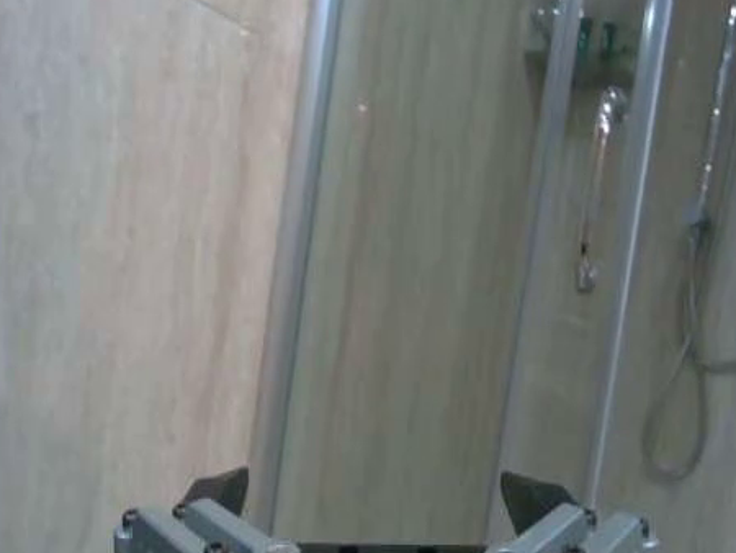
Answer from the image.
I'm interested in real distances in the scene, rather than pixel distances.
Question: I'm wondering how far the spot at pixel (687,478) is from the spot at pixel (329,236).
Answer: Approximately 924 mm.

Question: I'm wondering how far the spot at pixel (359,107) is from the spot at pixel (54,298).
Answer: Approximately 418 mm.

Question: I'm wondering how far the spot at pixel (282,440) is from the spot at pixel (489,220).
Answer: Approximately 381 mm.

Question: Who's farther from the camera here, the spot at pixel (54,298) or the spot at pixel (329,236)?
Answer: The spot at pixel (329,236) lies farther out.

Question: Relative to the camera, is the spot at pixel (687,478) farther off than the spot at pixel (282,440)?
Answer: yes

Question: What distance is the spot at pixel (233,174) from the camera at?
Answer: Roughly 714 mm from the viewpoint.

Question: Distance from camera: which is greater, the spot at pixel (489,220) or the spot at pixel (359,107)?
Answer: The spot at pixel (359,107) is further away.

